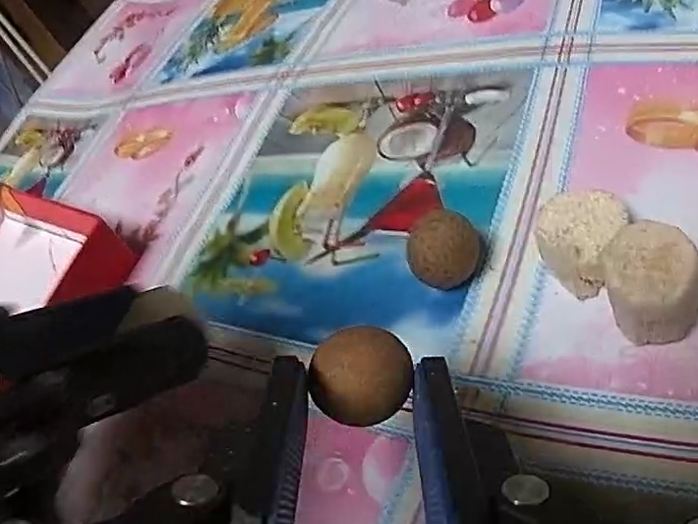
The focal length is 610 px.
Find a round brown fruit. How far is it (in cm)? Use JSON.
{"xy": [360, 374], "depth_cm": 11.0}
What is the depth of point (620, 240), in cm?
13.6
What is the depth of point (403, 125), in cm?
23.7
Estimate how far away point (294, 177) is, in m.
0.247
